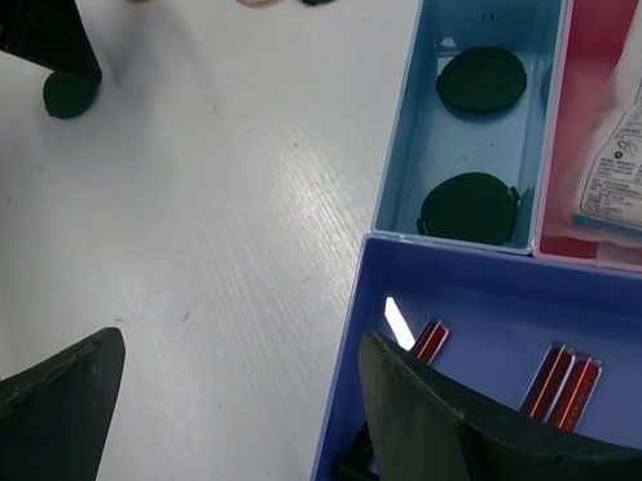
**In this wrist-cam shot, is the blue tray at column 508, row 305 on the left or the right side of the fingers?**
Right

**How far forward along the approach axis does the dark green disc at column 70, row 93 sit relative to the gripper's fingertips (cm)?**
32.3 centimetres

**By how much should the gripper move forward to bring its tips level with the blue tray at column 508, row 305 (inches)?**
3.6 inches

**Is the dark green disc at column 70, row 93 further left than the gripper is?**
Yes

